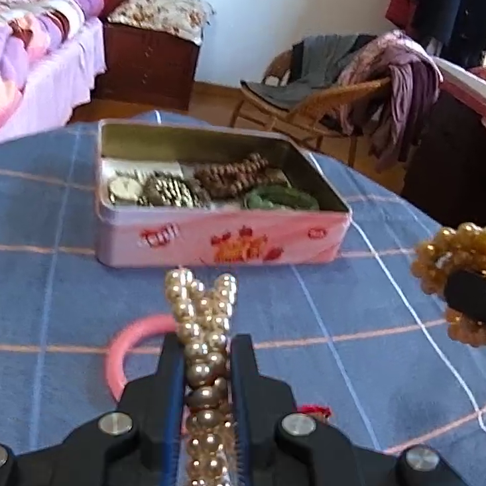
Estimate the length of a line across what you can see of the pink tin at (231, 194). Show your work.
True size ≈ 20.8 cm
Edges: (96, 193), (339, 196)
Apparent size = √((339 − 96)² + (196 − 193)²) = 243 px
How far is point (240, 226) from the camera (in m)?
0.285
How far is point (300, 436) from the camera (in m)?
0.071
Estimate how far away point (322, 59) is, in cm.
144.3
